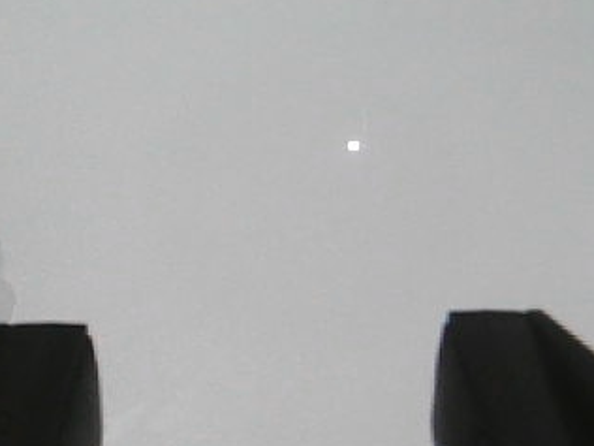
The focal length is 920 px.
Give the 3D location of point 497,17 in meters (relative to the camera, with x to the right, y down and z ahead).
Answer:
(0.143, -0.147, 0.662)

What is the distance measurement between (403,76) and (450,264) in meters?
0.177

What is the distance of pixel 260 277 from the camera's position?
0.463 m

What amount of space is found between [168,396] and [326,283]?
9.8 cm

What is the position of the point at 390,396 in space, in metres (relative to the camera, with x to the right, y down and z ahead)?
(0.039, 0.073, 0.410)

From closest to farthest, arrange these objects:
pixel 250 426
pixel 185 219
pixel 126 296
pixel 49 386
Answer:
pixel 49 386 → pixel 250 426 → pixel 126 296 → pixel 185 219

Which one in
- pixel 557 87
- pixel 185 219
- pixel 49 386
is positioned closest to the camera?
pixel 49 386

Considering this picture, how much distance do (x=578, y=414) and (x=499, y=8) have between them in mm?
613

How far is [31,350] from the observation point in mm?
103

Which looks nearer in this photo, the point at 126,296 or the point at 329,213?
the point at 126,296

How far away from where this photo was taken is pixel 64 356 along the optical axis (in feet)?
0.336

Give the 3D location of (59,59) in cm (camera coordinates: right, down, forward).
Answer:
(-16.3, -11.1, 61.8)

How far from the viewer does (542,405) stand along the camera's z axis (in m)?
0.099

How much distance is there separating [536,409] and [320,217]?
1.313ft

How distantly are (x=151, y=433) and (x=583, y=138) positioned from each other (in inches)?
12.24

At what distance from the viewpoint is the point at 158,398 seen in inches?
16.00

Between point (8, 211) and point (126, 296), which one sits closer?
point (126, 296)

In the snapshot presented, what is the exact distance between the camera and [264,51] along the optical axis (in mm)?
627

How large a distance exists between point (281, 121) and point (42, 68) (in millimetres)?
173

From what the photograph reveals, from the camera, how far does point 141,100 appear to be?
1.905 ft

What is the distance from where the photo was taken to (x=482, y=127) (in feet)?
1.840

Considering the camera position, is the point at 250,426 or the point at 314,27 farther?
the point at 314,27

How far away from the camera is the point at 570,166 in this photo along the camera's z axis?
0.533 m
